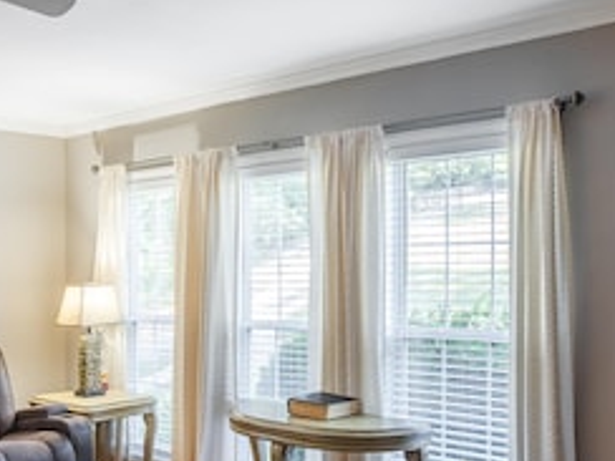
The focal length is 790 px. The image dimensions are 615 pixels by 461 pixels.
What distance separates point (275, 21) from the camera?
353cm

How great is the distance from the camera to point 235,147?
4639 millimetres

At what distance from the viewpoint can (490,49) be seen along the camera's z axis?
3.85 meters

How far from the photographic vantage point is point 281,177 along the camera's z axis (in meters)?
4.56

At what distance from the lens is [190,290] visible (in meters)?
4.71

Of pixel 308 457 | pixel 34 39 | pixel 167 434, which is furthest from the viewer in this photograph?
pixel 167 434

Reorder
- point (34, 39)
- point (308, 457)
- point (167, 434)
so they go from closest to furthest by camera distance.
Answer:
point (34, 39) < point (308, 457) < point (167, 434)

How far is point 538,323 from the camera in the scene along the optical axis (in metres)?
3.56

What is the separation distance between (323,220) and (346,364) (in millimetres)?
751

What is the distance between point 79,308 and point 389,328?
1960 millimetres

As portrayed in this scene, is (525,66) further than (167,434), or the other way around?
(167,434)

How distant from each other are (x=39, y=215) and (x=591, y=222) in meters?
3.64

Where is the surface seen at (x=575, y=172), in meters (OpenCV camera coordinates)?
(1.09, -0.23, 3.63)

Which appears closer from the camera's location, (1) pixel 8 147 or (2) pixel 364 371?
(2) pixel 364 371

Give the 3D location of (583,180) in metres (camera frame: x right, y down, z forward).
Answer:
(1.11, -0.20, 3.61)

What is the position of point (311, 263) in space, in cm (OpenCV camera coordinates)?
(0, 18, 433)

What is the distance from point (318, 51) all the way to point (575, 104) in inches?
46.7

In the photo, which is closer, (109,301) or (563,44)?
(563,44)

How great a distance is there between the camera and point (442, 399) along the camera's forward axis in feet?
12.9

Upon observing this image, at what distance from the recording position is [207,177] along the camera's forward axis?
4684mm

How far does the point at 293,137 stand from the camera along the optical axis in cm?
444

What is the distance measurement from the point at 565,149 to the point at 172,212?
2.41 meters

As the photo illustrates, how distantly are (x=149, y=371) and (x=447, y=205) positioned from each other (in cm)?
233
